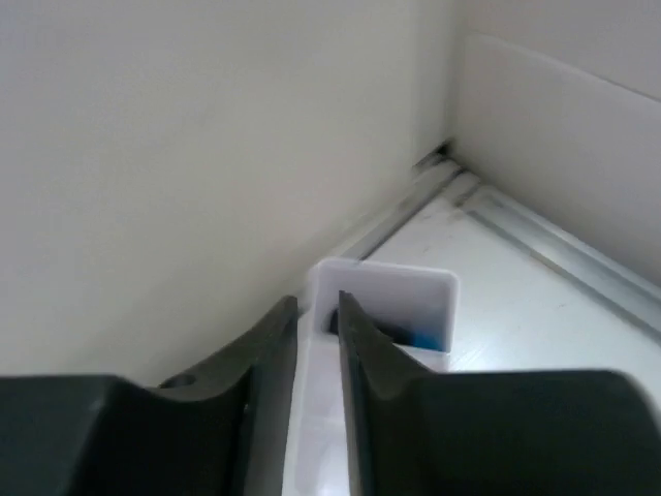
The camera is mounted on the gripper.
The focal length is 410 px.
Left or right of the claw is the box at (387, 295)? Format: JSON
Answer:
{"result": "right"}
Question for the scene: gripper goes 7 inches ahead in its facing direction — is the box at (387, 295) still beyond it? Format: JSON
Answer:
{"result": false}
